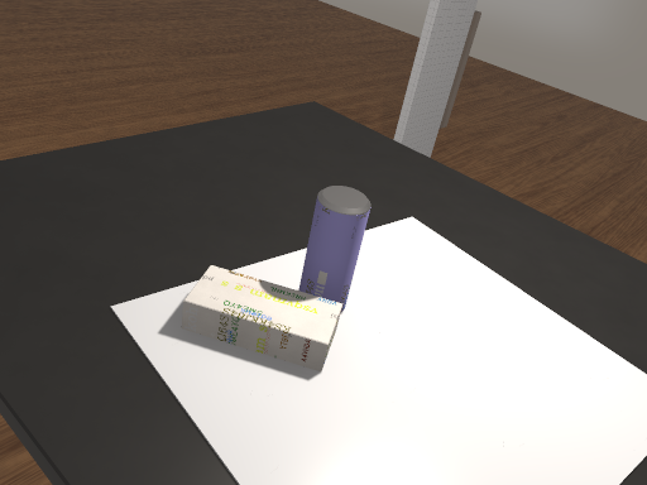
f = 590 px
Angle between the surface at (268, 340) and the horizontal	90°
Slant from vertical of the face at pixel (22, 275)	90°
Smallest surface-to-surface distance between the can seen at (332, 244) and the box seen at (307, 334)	0.9 cm
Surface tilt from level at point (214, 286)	0°
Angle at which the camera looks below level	32°
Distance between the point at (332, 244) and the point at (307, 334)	9.0 cm
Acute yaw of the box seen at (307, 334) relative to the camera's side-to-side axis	14°
